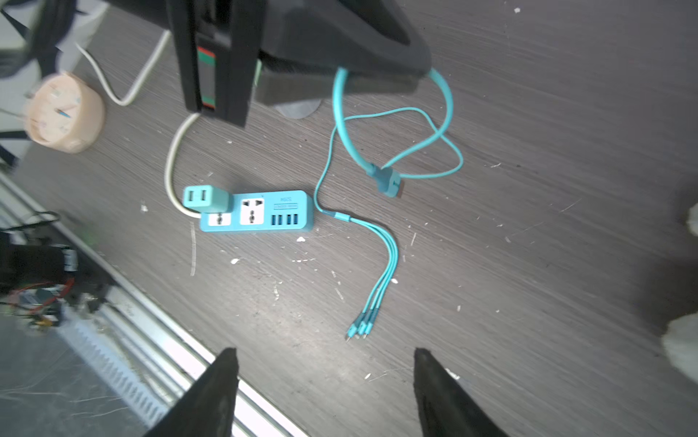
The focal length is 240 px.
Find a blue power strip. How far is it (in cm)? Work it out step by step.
Position in the image: (275, 211)
Endpoints: (192, 209), (313, 209)
Size in the image = 313 − 192 = 121 px
Real size ≈ 15.3 cm
Depth = focal length × real size ÷ size in the image = 240 × 15.3 ÷ 121 = 30.3 cm
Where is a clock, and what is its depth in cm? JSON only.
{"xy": [66, 106], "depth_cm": 44.0}
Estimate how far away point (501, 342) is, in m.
0.281
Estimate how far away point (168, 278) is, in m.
0.383
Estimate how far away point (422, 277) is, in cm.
30.8
